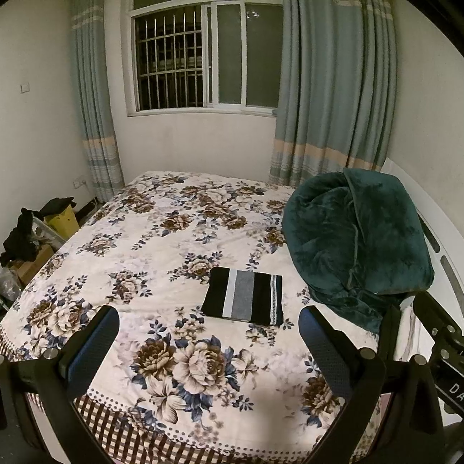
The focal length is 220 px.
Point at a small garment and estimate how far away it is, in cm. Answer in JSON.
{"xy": [238, 295], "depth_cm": 81.8}
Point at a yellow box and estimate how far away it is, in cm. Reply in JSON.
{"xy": [64, 223], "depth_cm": 168.8}
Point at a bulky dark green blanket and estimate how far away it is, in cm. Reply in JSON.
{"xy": [353, 231], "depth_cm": 82.8}
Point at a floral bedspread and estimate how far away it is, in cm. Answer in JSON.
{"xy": [212, 387], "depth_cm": 58.0}
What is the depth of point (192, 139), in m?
1.762
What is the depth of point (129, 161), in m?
2.118
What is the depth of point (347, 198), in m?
0.883
